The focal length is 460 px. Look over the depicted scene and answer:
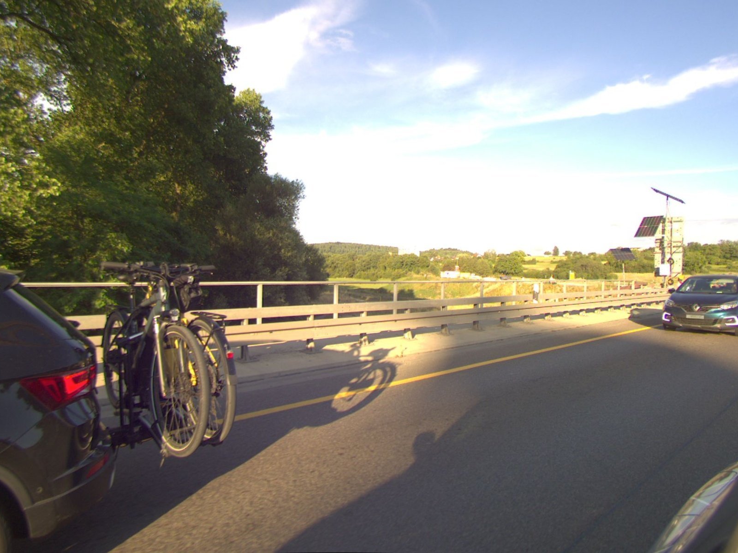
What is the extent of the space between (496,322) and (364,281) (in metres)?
4.48

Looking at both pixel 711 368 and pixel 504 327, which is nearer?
pixel 711 368

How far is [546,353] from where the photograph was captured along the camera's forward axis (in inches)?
353

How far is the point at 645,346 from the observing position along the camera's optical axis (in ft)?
33.1

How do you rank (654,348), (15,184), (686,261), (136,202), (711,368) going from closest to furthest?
1. (711,368)
2. (654,348)
3. (15,184)
4. (136,202)
5. (686,261)

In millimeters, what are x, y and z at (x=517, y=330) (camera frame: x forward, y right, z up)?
(11833, 3689, -1312)

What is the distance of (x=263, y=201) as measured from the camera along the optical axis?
40.3 m

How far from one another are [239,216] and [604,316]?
32381mm

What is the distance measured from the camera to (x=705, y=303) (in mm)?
12460

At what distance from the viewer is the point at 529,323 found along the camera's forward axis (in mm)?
13397

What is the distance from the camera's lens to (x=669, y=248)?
27.7 meters

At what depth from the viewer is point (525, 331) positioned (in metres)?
12.0

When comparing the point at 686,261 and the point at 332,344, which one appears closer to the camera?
the point at 332,344

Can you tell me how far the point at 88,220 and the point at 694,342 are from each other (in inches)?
900

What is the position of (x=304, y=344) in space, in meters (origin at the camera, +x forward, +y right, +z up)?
(8.64, -1.24, -1.25)

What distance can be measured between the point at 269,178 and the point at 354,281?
1229 inches

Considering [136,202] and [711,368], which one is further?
[136,202]

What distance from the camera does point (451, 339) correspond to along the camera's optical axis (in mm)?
10055

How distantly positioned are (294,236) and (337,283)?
94.5 ft

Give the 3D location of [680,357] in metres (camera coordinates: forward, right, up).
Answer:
(8.80, 5.65, -1.42)

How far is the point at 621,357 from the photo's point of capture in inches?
341

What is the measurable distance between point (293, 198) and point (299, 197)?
0.88 m

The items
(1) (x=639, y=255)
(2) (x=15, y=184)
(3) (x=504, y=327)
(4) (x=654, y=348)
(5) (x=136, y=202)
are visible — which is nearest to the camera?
(4) (x=654, y=348)
